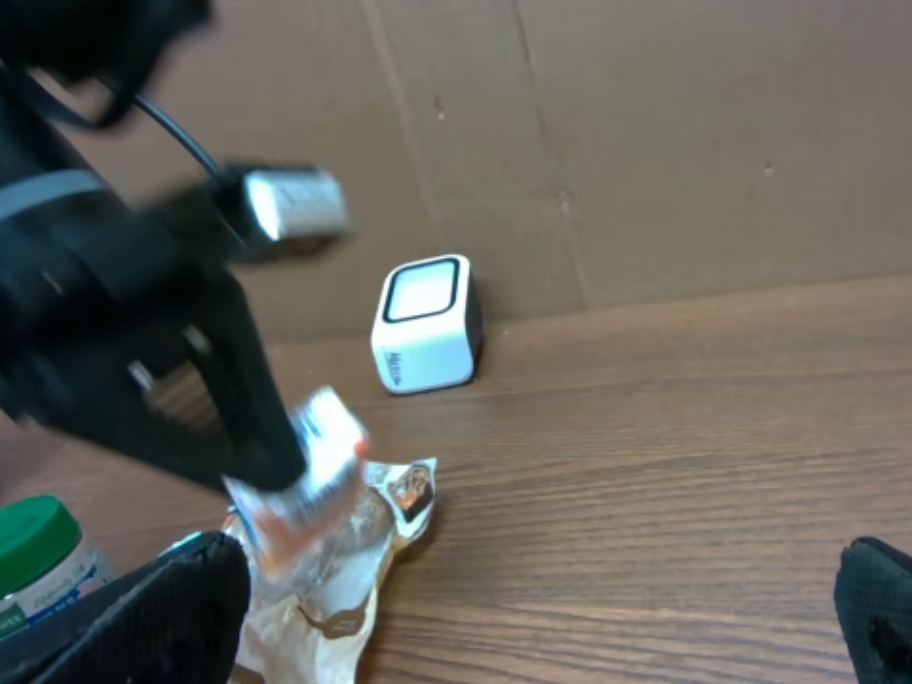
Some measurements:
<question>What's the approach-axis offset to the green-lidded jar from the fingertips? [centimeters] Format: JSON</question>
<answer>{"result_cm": 17.4}</answer>
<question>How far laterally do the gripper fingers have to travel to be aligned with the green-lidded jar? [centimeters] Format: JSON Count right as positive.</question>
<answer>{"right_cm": -28.3}</answer>
